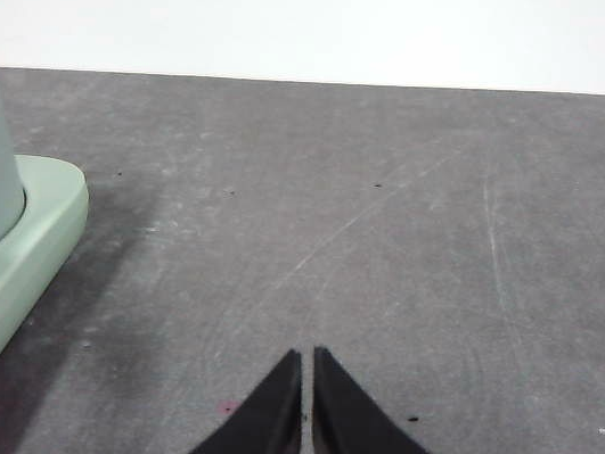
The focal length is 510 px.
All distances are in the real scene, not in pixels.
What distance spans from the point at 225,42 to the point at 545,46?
405mm

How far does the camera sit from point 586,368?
279 millimetres

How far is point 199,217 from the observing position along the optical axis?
39.4cm

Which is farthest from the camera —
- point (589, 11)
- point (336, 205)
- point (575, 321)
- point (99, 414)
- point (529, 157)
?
point (589, 11)

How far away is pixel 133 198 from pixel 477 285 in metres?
0.268

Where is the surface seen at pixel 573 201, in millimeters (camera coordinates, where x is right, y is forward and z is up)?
(230, 438, 21)

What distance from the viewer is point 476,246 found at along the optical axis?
1.232 feet

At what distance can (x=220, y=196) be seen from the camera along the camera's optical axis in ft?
1.387

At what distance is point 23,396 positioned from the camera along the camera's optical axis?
0.248 m

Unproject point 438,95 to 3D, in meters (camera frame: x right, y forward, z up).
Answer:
(0.175, 0.669, 0.170)

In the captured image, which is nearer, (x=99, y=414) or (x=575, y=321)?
(x=99, y=414)

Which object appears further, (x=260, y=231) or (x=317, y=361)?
(x=260, y=231)

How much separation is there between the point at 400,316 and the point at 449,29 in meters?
0.473

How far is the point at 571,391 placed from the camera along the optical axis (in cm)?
26.4

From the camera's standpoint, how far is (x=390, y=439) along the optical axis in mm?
80

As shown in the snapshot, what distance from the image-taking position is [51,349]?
0.274 m

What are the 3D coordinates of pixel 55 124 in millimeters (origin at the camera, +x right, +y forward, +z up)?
(-251, 530, 104)

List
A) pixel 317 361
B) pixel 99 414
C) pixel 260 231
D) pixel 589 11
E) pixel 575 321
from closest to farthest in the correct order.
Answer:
pixel 317 361 → pixel 99 414 → pixel 575 321 → pixel 260 231 → pixel 589 11

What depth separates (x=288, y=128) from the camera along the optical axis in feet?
1.811

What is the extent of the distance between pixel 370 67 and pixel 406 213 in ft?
1.086

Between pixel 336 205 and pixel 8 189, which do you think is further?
pixel 336 205

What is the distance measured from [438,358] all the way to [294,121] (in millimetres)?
358

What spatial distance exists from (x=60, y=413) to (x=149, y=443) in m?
0.047
